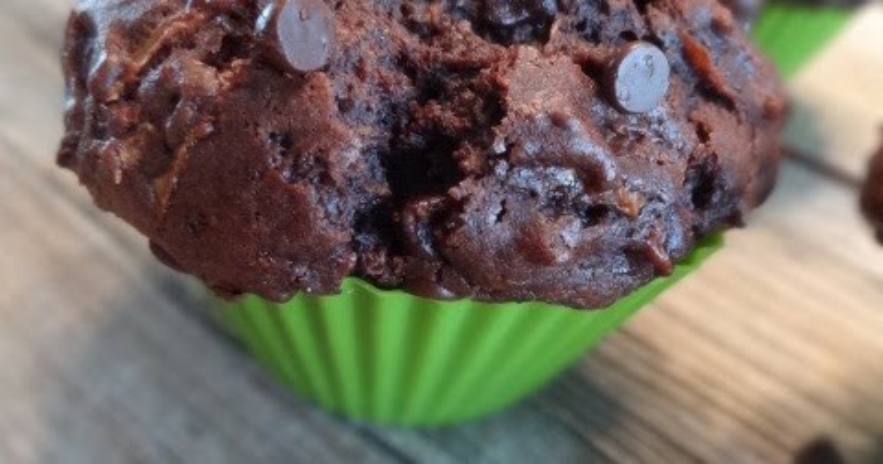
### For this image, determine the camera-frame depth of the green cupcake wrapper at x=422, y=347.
Around 20.1 centimeters

